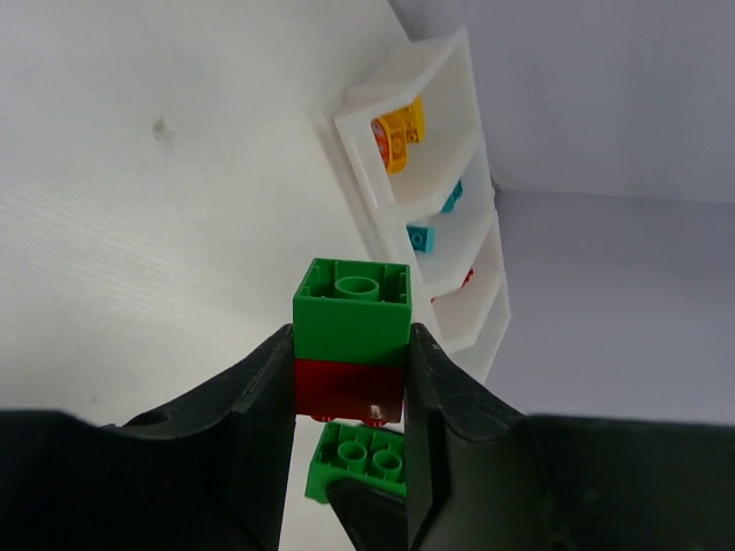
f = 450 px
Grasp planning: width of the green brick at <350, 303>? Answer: 3.1 centimetres
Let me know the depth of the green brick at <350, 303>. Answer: 11.6 centimetres
